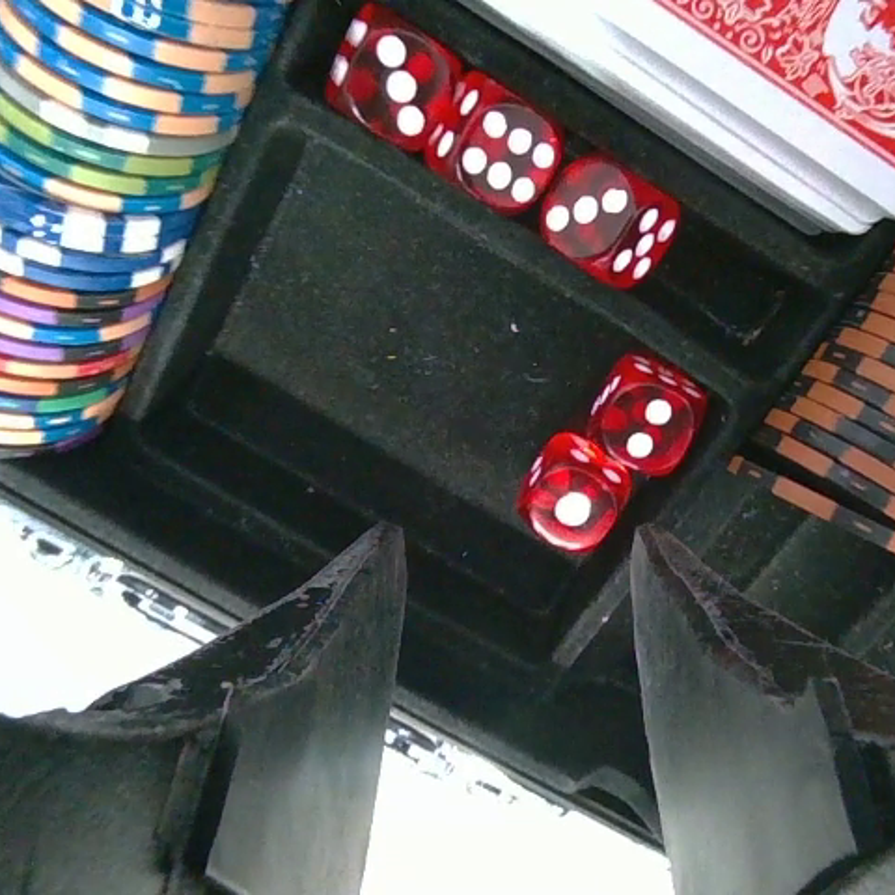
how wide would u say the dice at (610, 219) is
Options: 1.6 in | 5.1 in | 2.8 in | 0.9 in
0.9 in
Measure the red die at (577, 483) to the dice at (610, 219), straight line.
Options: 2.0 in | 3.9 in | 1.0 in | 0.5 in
2.0 in
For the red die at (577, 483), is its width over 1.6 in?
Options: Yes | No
No
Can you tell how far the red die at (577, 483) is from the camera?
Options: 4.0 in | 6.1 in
6.1 in
